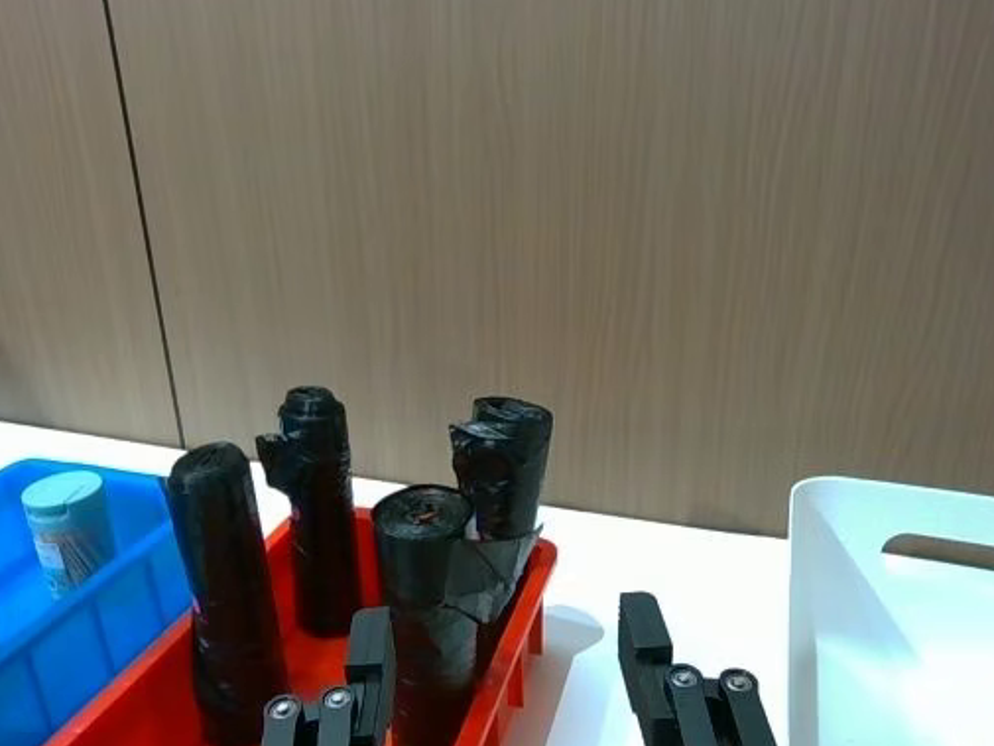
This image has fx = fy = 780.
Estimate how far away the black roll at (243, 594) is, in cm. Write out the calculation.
Actual size ~ 3.7 cm
Opposite edges: (193, 602), (271, 590)
Size in the image = sqrt((271 - 193)**2 + (602 - 590)**2) = 79 px
Depth = focal length * actual size / size in the image = 780 * 3.7 / 79 = 36.5 cm
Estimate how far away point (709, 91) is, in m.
0.50
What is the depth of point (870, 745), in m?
0.41
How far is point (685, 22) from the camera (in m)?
0.49
